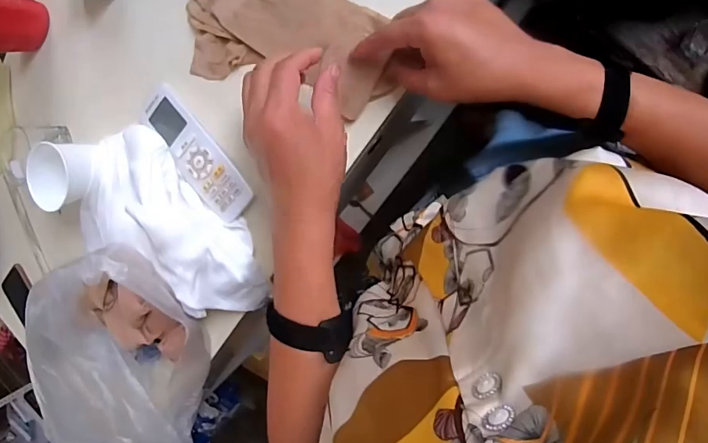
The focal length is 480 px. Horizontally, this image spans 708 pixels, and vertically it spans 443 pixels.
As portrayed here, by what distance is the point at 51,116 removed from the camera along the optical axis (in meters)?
0.53

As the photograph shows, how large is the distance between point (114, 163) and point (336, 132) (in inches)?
10.87

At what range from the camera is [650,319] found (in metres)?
0.19

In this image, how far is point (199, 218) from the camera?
1.433 feet

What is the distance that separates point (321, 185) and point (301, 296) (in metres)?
0.09

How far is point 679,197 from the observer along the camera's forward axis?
0.737ft

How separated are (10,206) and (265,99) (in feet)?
1.69

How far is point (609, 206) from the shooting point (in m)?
0.22

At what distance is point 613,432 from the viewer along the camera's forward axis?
151 millimetres

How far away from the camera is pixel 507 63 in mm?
316

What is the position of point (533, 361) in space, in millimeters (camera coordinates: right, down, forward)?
(85, 66, 210)

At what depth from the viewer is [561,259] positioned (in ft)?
0.76

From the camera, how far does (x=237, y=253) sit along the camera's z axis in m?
0.46

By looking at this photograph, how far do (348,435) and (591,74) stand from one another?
0.957 feet

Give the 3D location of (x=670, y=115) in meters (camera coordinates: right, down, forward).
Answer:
(0.228, -0.075, 0.285)

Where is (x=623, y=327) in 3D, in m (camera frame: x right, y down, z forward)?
(0.124, 0.049, 0.193)
